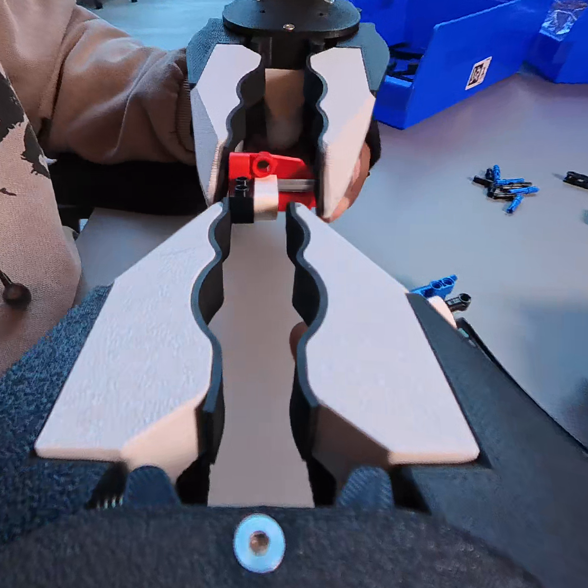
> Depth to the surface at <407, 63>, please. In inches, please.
It's 22.8 in away.
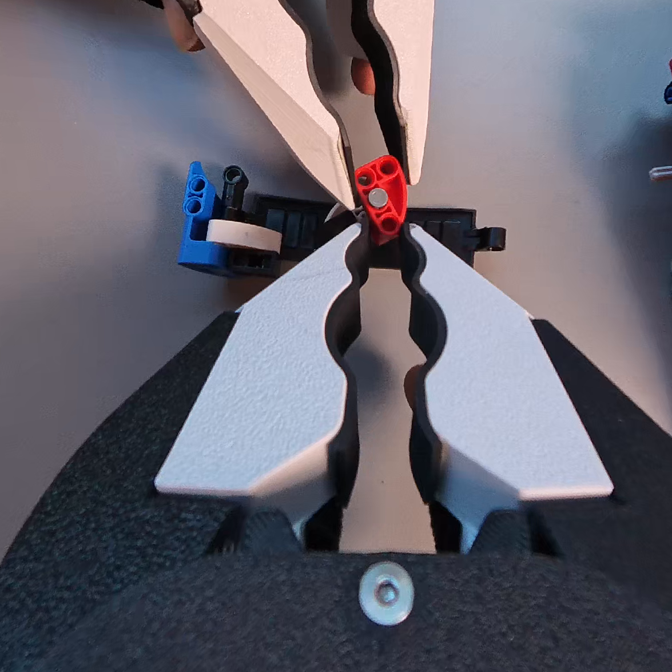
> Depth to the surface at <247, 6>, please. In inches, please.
It's 4.2 in away.
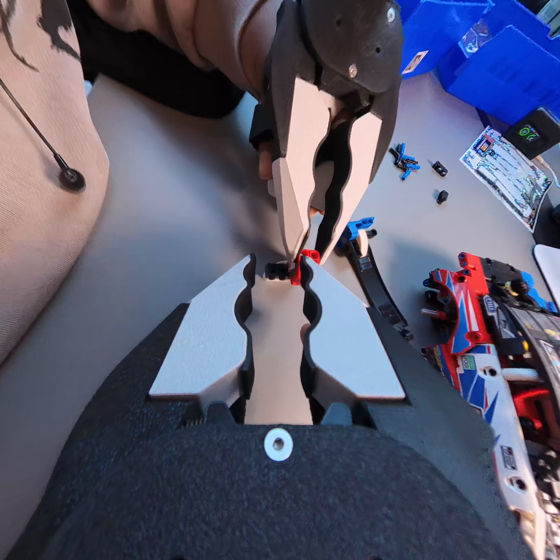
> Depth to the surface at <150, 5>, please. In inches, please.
It's 6.9 in away.
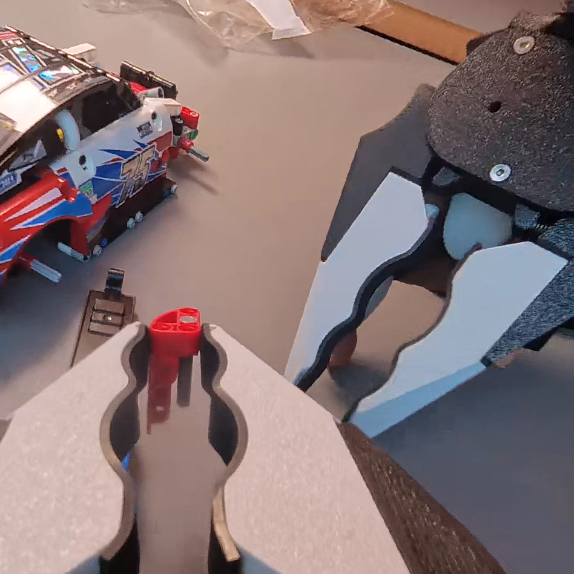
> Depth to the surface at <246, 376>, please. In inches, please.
It's 4.2 in away.
